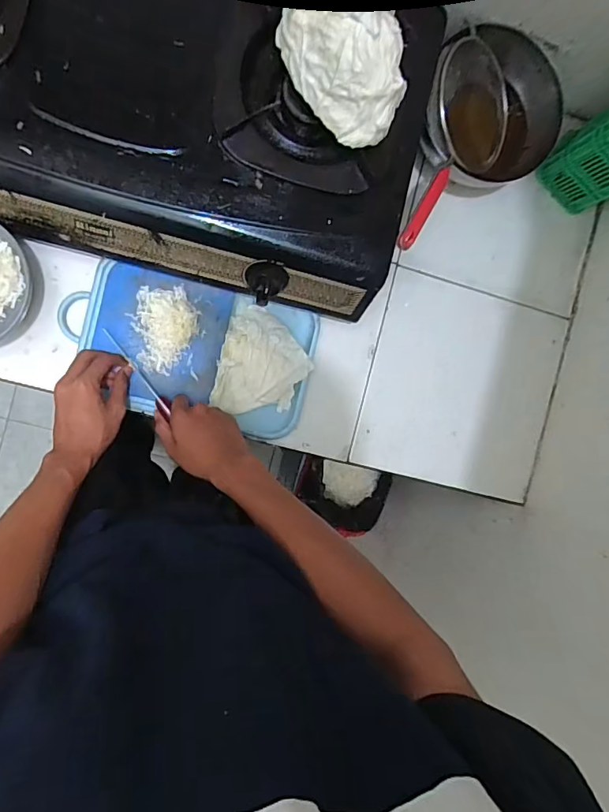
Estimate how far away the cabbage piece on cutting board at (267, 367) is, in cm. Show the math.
Endpoints: (243, 304), (243, 413)
True span ≈ 15.1 cm
Span in pixels = 413 - 304 = 109 px
Focal length ≈ 480 px
Distance from the camera = focal length * true span / span in pixels = 480 * 15.1 / 109 = 66.5 cm
